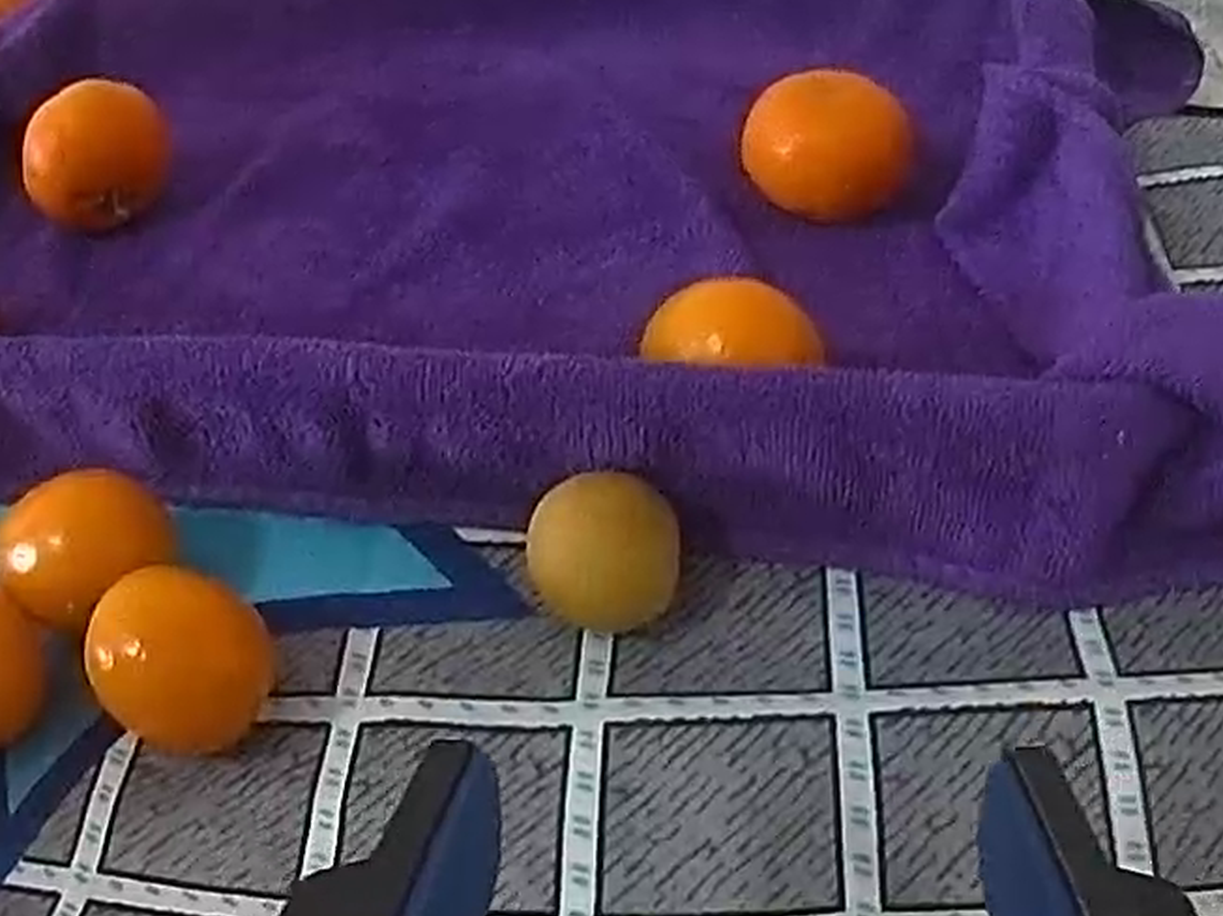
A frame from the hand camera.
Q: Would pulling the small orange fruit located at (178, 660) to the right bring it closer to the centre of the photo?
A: yes
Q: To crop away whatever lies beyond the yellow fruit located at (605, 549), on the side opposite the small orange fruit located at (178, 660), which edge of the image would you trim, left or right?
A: right
